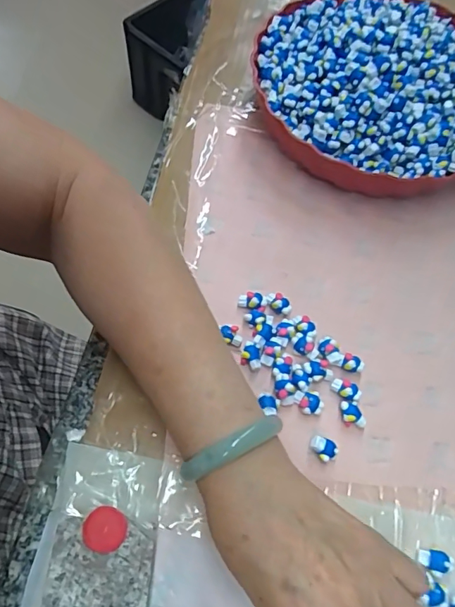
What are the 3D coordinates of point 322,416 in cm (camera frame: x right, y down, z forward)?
(6.8, 8.3, 32.6)

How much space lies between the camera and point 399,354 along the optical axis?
365 millimetres

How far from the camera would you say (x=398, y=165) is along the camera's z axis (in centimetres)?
41.9

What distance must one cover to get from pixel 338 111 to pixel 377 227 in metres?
0.104

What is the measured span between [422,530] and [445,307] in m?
0.186

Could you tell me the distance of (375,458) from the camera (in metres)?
0.316

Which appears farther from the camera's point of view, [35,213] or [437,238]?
[437,238]

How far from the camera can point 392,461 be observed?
0.317 m

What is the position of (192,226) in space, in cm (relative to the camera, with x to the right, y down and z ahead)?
(-3.1, -6.4, 40.0)

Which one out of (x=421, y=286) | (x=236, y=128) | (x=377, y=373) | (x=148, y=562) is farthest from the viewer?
(x=236, y=128)

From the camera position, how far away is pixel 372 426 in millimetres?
330

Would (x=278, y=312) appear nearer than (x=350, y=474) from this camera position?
No

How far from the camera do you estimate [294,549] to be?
0.705 feet

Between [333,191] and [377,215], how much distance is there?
4.6 centimetres

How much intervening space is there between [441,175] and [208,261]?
20.7 centimetres

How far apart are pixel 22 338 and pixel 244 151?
27.5cm

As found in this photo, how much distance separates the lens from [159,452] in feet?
0.980

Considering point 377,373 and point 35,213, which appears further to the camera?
point 377,373

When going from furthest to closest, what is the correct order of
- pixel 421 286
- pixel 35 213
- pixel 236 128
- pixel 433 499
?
pixel 236 128, pixel 421 286, pixel 433 499, pixel 35 213

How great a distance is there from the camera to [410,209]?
437mm

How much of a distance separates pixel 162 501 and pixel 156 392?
80 millimetres

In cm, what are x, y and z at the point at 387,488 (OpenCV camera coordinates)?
(10.9, 12.8, 30.5)

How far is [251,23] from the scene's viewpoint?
1.878 feet
